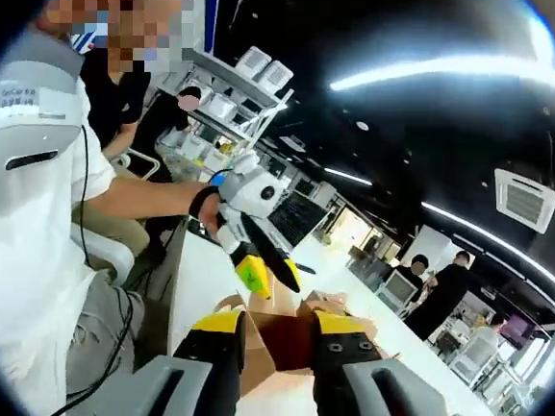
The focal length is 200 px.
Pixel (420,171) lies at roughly 291 cm from the camera.
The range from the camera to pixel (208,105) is 197 cm.
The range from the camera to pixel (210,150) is 215 cm.
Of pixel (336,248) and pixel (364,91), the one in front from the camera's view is pixel (364,91).
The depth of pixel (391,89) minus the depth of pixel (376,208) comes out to -356 cm.
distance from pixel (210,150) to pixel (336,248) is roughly 461 cm
